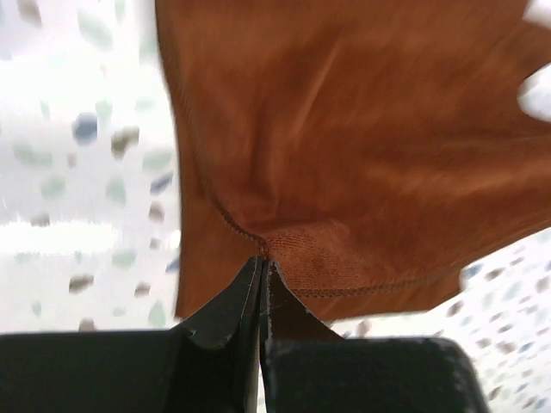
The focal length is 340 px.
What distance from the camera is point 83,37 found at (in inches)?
7.48

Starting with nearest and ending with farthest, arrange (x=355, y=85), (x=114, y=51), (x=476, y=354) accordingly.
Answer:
(x=114, y=51) → (x=355, y=85) → (x=476, y=354)

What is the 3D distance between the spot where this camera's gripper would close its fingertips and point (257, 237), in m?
0.074

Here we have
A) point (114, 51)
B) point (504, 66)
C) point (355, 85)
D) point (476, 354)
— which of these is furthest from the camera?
point (476, 354)

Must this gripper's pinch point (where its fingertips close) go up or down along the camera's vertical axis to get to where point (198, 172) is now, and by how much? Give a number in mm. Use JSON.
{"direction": "up", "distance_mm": 49}

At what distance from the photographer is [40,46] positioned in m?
0.185

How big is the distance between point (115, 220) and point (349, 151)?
0.531 feet

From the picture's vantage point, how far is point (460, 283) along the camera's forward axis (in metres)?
0.330

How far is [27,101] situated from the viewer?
188mm

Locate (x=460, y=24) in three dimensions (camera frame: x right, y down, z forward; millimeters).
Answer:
(123, -127, 228)

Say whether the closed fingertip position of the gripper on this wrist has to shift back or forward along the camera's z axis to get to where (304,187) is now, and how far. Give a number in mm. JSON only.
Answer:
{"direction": "forward", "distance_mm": 80}

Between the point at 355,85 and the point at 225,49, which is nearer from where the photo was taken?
the point at 225,49

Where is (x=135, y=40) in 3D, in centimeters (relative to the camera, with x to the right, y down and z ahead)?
(-8.7, -10.1, 19.9)

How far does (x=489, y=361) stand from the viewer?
37.5 cm

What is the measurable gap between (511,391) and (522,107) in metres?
0.342

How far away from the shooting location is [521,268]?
1.177ft

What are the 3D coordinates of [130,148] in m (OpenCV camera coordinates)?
(-0.095, -0.038, 0.210)

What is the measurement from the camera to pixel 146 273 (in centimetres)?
23.0

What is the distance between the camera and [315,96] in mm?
216

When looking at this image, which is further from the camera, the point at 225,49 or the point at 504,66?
the point at 504,66

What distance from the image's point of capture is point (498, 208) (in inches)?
10.25

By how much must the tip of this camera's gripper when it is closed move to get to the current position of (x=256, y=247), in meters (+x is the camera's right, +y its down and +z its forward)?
(-0.008, 0.002, 0.083)

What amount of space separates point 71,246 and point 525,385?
513 millimetres

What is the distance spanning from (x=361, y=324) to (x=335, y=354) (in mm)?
292

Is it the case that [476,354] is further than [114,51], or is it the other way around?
[476,354]

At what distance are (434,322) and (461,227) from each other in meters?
0.124
